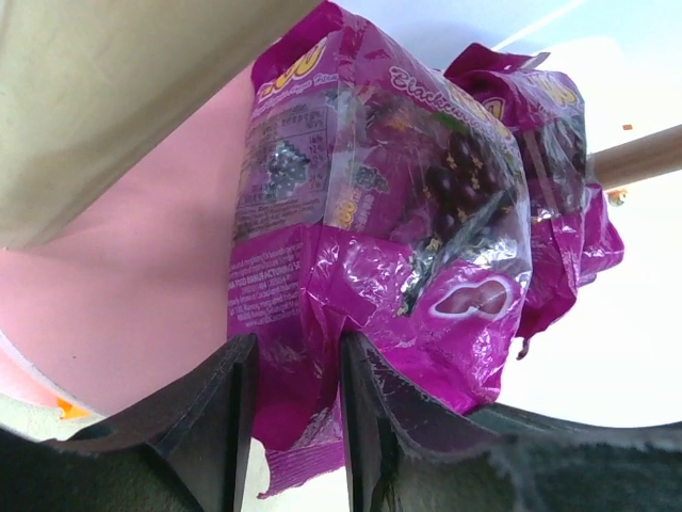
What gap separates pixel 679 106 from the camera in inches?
23.48

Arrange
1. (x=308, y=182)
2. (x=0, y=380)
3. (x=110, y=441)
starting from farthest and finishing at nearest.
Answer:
(x=0, y=380), (x=308, y=182), (x=110, y=441)

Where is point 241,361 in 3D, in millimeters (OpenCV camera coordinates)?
(-25, 26, 112)

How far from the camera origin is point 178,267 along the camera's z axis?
0.16m

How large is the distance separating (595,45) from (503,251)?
47.3cm

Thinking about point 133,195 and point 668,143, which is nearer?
point 133,195

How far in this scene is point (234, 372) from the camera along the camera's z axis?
10.6 centimetres

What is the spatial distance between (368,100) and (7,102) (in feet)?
0.36

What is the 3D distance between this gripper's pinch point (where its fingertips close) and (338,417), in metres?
0.03

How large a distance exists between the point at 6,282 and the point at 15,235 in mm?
22

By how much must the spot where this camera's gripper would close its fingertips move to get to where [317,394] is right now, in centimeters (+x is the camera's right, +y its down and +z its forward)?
(0.6, 1.4, -1.3)

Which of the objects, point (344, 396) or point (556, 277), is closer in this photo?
point (344, 396)

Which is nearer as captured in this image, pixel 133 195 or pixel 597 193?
pixel 133 195

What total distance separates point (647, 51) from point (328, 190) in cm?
67.0

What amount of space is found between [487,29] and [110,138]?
706 millimetres

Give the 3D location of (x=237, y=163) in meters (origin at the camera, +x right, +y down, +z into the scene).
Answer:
(-0.042, -0.037, 0.184)

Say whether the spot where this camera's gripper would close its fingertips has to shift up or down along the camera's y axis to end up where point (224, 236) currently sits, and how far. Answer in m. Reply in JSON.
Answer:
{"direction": "up", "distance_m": 0.034}

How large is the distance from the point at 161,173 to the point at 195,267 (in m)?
0.04

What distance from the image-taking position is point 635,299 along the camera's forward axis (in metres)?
0.66

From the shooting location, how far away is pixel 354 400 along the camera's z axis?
0.329ft

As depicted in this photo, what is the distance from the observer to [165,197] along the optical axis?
15.9cm

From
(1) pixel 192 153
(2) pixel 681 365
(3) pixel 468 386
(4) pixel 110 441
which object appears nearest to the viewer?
(4) pixel 110 441

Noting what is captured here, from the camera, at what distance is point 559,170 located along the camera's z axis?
9.98 inches

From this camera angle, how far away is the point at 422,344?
17.6 centimetres

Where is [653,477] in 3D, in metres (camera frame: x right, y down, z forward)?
(0.021, 0.015, 0.031)

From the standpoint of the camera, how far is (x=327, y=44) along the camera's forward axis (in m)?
0.16

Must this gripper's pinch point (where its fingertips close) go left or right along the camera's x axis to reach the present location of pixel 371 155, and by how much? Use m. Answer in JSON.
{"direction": "right", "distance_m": 0.023}
